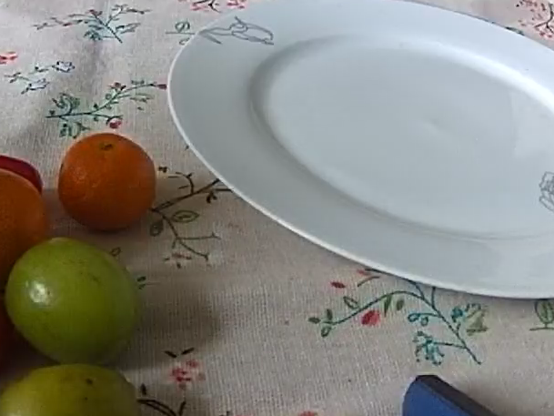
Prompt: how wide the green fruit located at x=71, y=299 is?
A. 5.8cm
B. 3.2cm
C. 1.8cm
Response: B

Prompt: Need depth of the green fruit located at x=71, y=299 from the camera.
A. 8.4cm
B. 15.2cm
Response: B

